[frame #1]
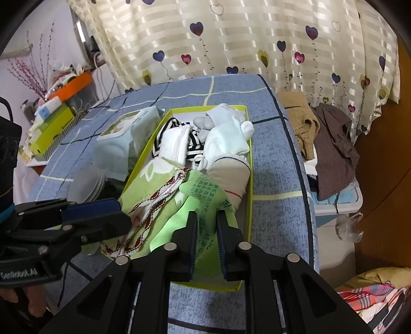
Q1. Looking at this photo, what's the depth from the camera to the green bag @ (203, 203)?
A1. 4.8 in

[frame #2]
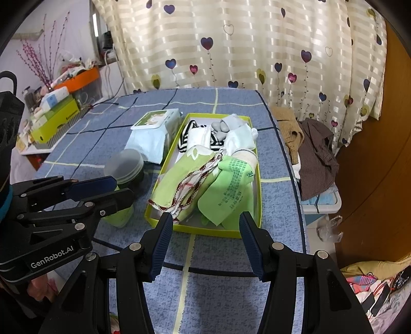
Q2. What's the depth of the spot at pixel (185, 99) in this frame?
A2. 20.3 in

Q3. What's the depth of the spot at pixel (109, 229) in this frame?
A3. 8.4 in

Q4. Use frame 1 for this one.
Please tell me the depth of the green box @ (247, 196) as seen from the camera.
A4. 6.3 in

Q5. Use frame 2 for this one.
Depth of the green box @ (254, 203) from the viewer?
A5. 8.6 in

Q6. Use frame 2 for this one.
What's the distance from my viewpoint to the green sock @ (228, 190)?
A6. 8.0 in

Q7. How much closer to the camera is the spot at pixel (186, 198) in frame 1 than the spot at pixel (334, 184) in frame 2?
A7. 18.1 in

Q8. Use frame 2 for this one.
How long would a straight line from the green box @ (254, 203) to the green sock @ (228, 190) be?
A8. 1.9 in

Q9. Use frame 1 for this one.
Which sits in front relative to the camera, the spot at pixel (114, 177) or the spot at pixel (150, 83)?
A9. The spot at pixel (114, 177)

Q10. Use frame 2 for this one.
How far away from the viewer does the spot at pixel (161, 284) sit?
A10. 6.4 in

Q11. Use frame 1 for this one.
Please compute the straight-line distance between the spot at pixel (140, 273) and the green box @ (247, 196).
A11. 5.0 in

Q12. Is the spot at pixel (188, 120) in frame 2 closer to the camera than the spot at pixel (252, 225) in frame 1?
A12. No

